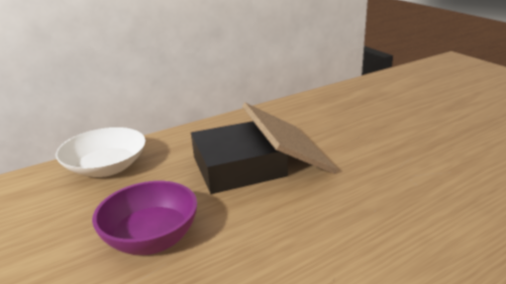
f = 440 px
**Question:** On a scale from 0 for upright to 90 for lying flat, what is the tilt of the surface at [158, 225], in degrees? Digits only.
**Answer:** 90

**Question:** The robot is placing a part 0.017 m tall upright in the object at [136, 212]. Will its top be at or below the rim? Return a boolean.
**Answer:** true

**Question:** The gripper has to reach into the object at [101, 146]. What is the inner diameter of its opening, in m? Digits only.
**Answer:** 0.114

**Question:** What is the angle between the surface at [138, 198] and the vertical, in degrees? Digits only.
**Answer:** 25

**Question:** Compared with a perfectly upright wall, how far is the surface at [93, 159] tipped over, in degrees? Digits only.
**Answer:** 90

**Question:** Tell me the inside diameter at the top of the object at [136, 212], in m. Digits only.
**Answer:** 0.103

